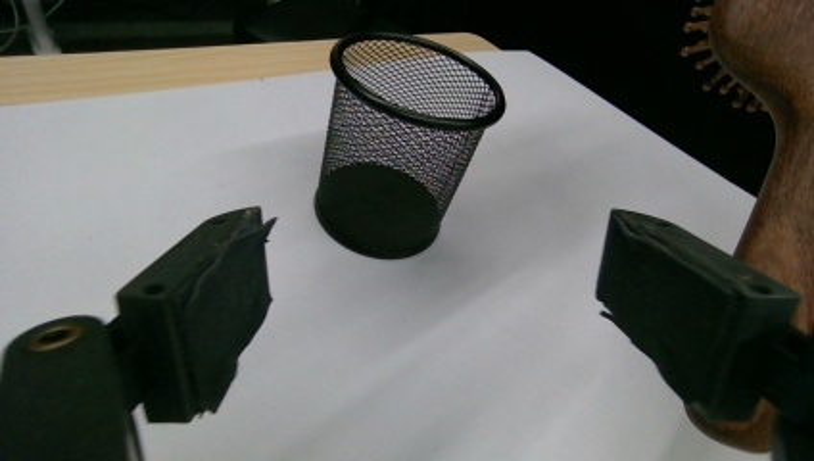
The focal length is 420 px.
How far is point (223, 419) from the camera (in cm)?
16.7
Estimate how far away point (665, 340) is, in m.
0.078
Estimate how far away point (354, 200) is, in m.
0.228
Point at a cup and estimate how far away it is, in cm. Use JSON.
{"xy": [388, 62], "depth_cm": 24.0}
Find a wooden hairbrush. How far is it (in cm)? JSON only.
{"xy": [761, 31], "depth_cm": 13.4}
